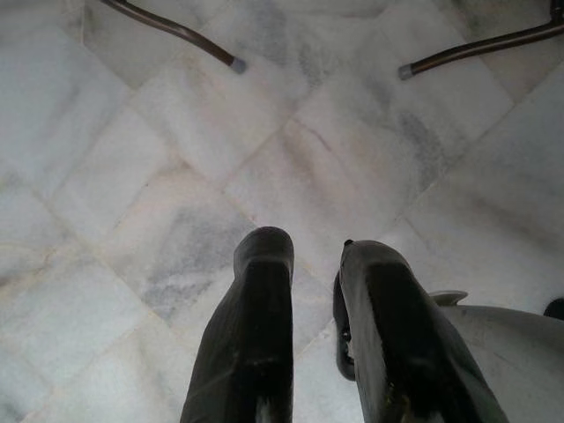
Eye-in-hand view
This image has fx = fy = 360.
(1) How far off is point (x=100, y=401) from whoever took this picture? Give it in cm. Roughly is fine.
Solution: 67 cm
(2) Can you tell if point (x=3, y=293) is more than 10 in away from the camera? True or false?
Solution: true
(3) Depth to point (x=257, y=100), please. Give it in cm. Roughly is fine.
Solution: 72 cm
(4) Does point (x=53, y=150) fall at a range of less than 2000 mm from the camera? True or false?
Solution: true
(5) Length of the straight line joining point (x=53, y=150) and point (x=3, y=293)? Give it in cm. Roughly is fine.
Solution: 30 cm
